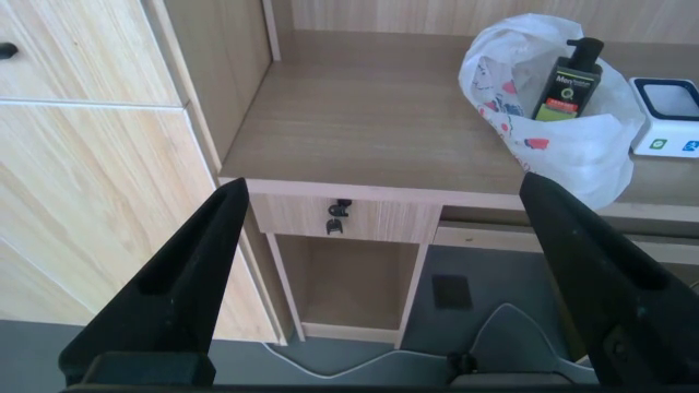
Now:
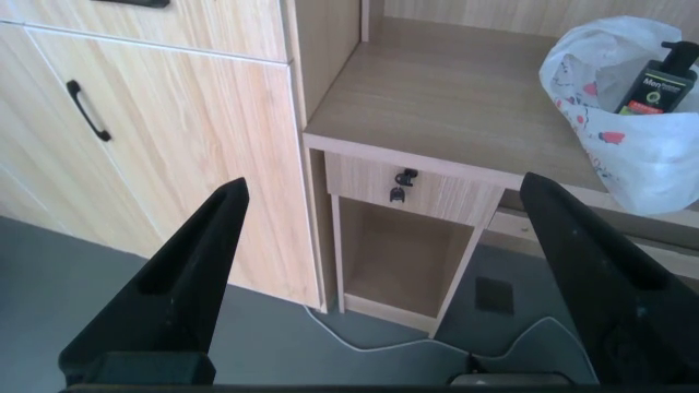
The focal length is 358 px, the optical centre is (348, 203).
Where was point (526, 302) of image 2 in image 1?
[482, 293]
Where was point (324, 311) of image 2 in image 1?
[284, 344]
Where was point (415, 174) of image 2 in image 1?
[349, 203]
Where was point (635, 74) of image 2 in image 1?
[547, 70]
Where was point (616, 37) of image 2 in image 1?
[525, 35]
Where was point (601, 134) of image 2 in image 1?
[526, 141]
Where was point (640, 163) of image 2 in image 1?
[567, 166]
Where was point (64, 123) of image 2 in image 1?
out of view
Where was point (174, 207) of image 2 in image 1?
[89, 271]
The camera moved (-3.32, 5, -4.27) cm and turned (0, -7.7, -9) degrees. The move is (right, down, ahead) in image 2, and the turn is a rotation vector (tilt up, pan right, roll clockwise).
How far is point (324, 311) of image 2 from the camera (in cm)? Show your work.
In image 1: (284, 344)
Lens distortion: small
Without the rotation = (284, 344) rotated by (0, 7.7, 9) degrees = (312, 334)
Shift in y = 334 - 311 = 23 px
Pixels from centre = 334 - 203 = 131 px
Depth = (focal length · move down - pixels from centre · move ahead) / shift = (358 · 5 - 131 · (-4.27)) / 23 = (1790 - (-559.37)) / 23 = 2349.37 / 23 = 102.1 cm
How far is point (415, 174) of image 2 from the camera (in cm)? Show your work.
In image 1: (349, 203)
Lens distortion: small
Without the rotation = (349, 203) rotated by (0, 7.7, 9) degrees = (397, 207)
Shift in y = 207 - 174 = 33 px
Pixels from centre = 207 - 203 = 4 px
Depth = (focal length · move down - pixels from centre · move ahead) / shift = (358 · 5 - 4 · (-4.27)) / 33 = (1790 - (-17.08)) / 33 = 1807.08 / 33 = 54.8 cm
